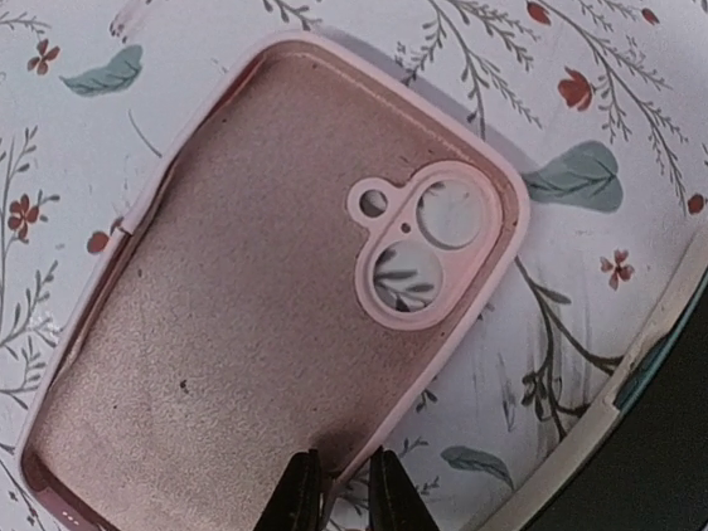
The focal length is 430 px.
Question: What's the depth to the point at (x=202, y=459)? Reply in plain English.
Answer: The camera is 3.9 in from the point at (x=202, y=459).

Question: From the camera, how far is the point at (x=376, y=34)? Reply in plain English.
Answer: I'd estimate 3.9 in.

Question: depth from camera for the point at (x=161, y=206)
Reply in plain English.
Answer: I'd estimate 3.9 in.

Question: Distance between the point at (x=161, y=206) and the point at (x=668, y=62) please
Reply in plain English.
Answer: Around 6.1 in.

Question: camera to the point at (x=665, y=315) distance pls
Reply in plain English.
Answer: The depth is 4.0 in.

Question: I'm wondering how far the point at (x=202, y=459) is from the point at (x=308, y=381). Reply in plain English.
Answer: Estimated: 1.4 in.

